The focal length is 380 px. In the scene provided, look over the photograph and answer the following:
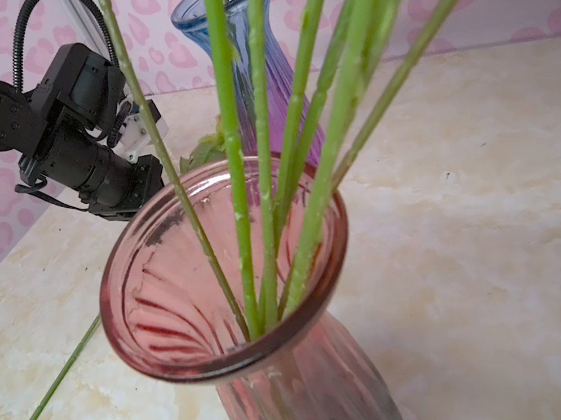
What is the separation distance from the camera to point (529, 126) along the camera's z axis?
1.428ft

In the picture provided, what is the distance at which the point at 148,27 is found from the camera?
754 millimetres

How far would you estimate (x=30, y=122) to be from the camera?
30.1cm

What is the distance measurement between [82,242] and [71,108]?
0.899 ft

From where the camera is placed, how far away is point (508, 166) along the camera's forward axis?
410 millimetres

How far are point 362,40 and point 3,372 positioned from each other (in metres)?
0.544

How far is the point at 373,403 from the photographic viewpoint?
0.214m

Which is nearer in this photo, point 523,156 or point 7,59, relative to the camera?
point 523,156

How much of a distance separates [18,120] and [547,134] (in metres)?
0.486

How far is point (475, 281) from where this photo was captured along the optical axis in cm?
34.1

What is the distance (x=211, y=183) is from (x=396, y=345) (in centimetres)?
21.5

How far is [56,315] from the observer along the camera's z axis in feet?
1.480

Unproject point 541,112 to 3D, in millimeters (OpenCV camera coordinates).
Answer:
(246, -88, 444)

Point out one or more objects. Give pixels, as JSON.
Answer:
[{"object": "pink vase", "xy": [184, 357]}]

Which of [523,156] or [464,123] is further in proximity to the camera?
[464,123]

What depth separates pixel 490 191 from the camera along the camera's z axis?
396mm

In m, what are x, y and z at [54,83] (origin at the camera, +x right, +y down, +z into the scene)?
(-0.211, -0.113, 0.323)

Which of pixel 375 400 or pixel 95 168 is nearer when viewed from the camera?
pixel 375 400
